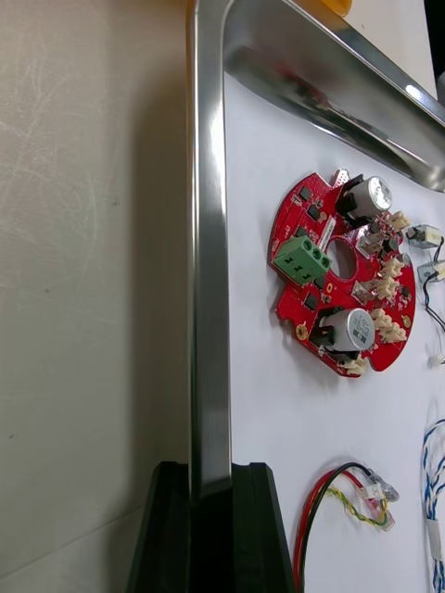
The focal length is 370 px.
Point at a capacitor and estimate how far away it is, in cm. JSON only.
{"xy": [373, 196], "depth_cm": 16.3}
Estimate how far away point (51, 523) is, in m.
0.090
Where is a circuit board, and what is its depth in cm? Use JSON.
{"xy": [297, 210], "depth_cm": 15.9}
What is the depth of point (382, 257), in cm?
18.3
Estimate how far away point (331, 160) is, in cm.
18.6
